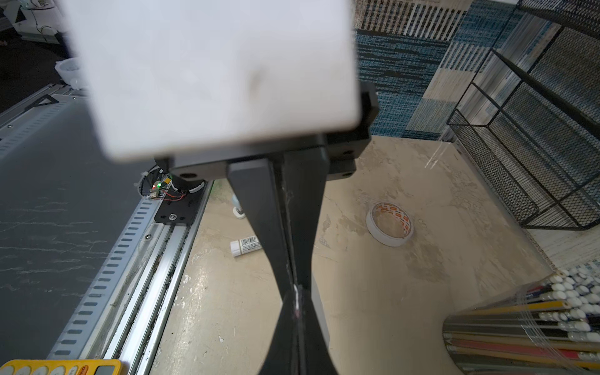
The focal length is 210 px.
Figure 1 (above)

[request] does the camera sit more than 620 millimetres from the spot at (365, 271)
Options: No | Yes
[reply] No
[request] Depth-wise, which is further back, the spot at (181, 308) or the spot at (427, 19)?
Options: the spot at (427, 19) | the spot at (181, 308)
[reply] the spot at (427, 19)
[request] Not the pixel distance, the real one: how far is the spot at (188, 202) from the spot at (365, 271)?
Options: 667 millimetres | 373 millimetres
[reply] 373 millimetres
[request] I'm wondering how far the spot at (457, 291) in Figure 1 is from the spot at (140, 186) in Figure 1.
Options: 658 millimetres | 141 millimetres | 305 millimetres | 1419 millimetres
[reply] 658 millimetres
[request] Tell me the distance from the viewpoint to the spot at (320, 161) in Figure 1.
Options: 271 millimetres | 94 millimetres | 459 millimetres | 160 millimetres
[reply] 94 millimetres
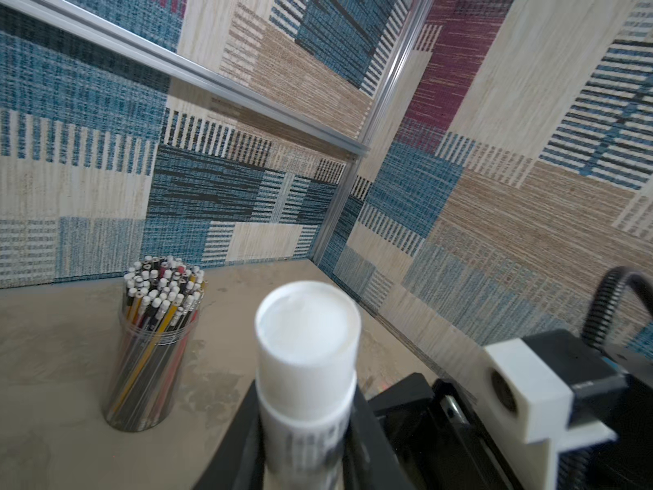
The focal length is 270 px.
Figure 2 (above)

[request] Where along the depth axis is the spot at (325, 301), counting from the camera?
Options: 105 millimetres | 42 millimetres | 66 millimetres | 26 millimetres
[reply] 66 millimetres
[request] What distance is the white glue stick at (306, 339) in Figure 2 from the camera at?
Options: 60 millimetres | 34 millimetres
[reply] 60 millimetres
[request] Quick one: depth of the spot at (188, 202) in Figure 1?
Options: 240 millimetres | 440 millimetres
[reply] 440 millimetres
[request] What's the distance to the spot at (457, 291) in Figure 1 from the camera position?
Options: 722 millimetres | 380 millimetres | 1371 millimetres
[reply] 380 millimetres
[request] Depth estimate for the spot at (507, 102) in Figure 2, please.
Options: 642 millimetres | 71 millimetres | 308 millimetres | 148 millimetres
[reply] 642 millimetres
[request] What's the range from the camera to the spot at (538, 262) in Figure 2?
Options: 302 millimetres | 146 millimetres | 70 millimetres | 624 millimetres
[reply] 624 millimetres
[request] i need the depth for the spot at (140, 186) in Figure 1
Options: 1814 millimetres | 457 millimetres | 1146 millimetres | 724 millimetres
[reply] 457 millimetres
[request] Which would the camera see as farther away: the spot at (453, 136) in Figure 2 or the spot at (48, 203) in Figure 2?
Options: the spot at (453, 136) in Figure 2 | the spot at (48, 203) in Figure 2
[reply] the spot at (453, 136) in Figure 2
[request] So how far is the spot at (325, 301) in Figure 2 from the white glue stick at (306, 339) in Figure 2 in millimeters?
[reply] 10 millimetres
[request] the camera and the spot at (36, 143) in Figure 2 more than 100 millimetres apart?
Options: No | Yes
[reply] Yes
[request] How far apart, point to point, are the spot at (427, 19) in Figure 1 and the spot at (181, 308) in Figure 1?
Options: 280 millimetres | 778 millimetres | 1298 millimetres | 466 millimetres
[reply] 778 millimetres
